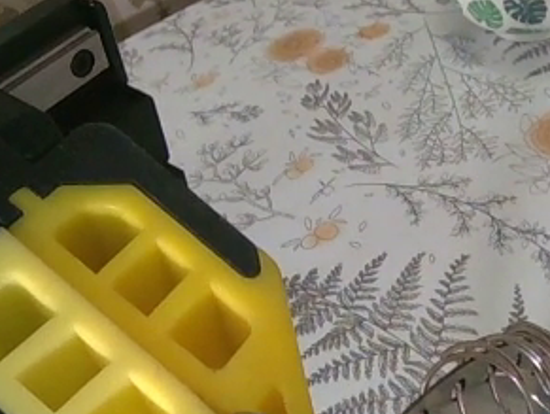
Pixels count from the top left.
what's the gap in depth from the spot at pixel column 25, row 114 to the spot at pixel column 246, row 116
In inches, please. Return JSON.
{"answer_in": 13.2}
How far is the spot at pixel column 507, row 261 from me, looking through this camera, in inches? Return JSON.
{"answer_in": 12.2}
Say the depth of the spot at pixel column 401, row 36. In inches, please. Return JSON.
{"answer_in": 18.6}
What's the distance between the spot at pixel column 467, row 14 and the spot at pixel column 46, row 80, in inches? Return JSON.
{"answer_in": 12.5}
